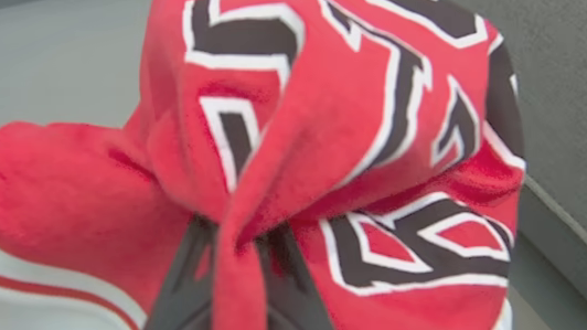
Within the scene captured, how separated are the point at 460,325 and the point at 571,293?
52.7cm

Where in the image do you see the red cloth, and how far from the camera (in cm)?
(332,93), 10.0 cm

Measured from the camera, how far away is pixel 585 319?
0.562 m

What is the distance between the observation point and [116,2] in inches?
27.82

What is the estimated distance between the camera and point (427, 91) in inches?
4.53

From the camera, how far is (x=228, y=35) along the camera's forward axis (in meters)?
0.104

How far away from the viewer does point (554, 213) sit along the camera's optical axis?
0.490 meters

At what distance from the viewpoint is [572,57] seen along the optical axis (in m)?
0.430

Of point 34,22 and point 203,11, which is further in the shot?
point 34,22

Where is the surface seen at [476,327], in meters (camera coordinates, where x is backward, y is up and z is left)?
(-0.120, -0.035, -0.039)

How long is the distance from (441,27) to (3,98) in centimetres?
56.3

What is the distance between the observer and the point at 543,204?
0.495 m

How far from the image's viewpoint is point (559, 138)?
45.7cm

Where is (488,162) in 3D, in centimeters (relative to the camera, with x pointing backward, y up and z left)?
(-15.4, 0.1, -5.2)

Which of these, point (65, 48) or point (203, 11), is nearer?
point (203, 11)

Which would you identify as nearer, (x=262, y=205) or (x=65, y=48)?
(x=262, y=205)

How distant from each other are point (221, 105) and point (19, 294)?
2.56 inches
